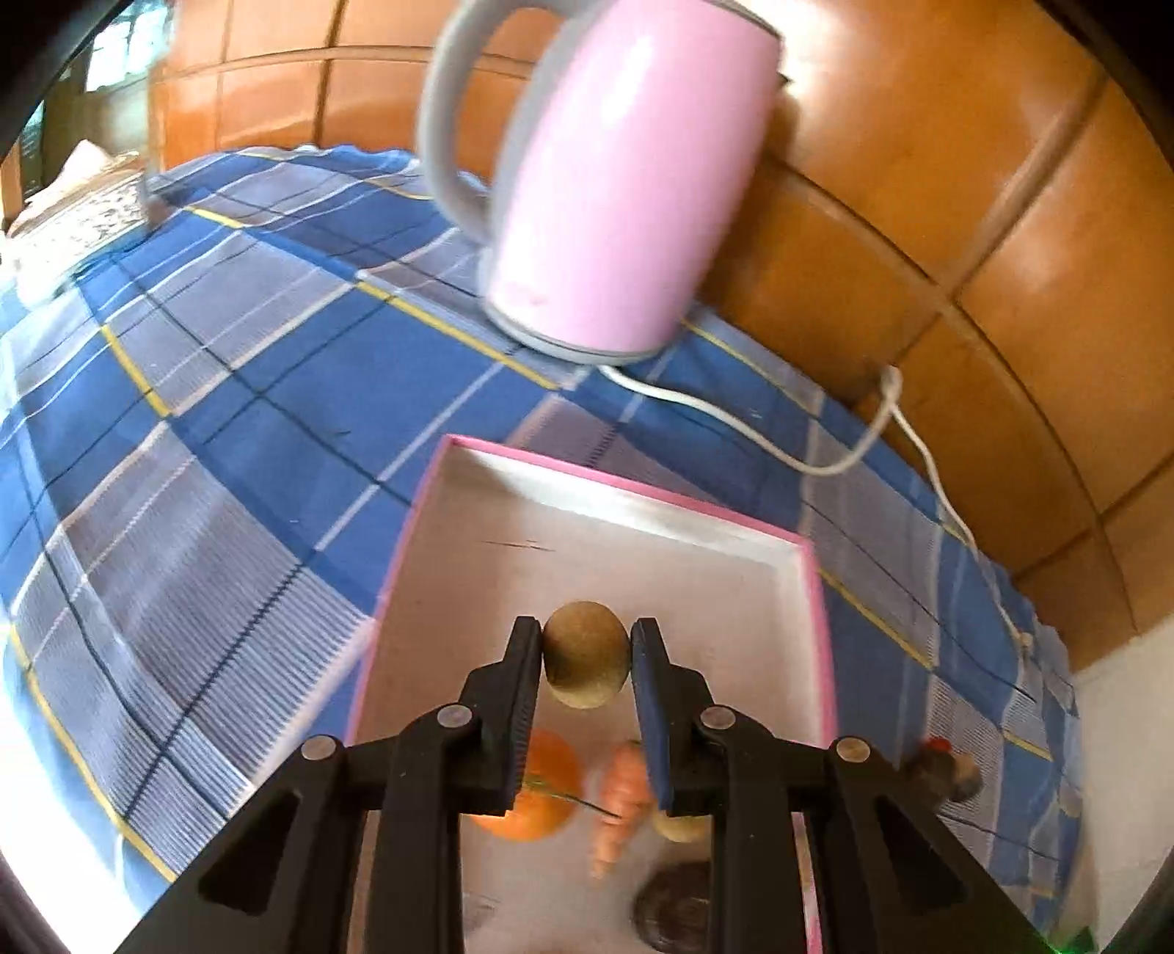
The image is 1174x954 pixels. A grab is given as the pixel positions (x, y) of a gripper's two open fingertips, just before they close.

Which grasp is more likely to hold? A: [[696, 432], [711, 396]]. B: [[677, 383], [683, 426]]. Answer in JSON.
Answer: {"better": "A", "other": "blocked"}

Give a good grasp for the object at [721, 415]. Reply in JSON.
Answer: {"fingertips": [[694, 438], [699, 385]]}

